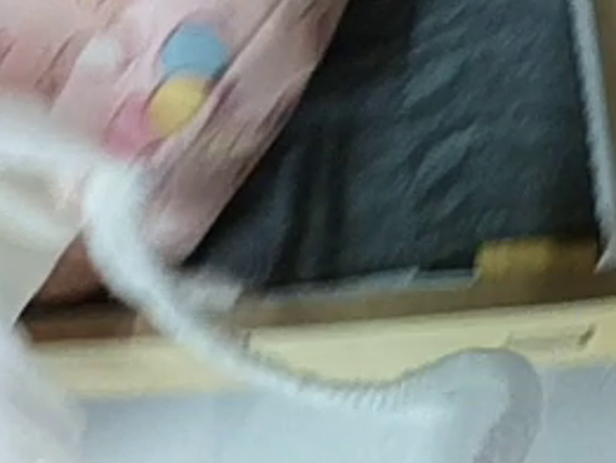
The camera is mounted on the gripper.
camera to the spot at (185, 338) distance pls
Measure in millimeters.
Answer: Its depth is about 201 mm.
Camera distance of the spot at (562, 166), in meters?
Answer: About 0.197 m from the camera.
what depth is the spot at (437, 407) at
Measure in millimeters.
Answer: Estimated at 265 mm.
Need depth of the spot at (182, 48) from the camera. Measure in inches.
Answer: Estimated at 5.7 in.
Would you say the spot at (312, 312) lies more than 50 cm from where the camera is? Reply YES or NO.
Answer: NO
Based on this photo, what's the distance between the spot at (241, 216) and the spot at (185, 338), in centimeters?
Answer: Somewhere around 4.3 cm.
